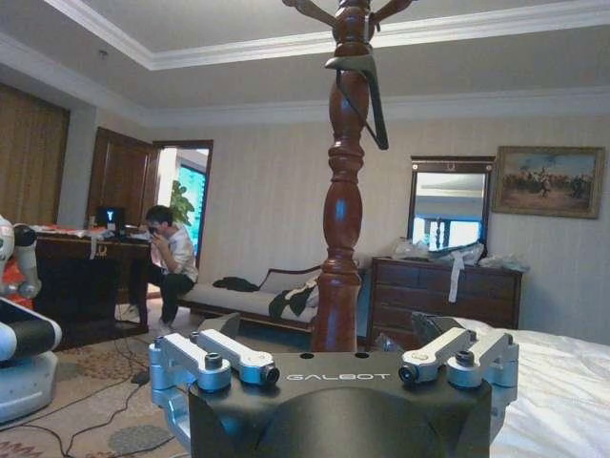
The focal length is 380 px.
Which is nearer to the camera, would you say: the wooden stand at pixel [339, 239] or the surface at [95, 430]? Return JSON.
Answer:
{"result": "wooden stand at pixel [339, 239]"}
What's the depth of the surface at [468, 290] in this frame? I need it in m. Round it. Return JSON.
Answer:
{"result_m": 3.0}
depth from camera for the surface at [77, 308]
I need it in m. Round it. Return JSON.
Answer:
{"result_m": 2.8}
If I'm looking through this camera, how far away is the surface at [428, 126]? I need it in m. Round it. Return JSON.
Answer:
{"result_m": 3.7}
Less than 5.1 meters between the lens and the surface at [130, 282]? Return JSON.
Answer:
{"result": true}
